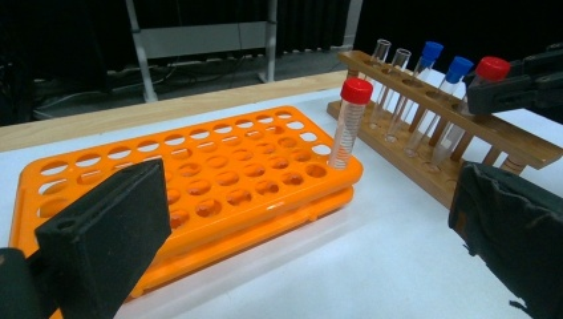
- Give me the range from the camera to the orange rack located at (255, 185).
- 21.7 centimeters
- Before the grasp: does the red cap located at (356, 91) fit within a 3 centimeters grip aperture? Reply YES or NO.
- YES
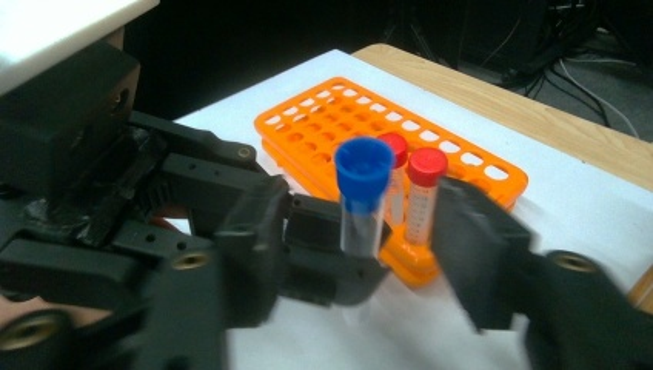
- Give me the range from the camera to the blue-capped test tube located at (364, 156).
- 9.4 centimeters
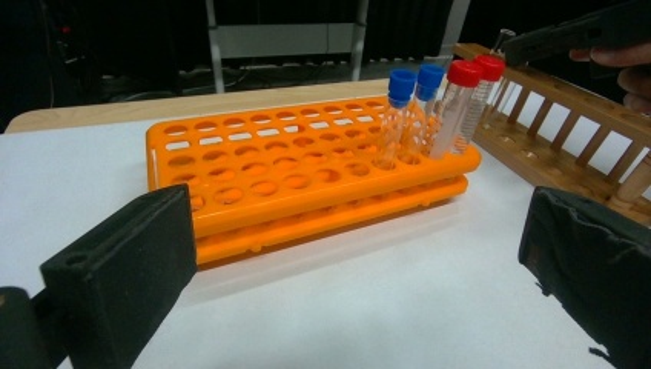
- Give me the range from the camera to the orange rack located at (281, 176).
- 22.3 centimeters
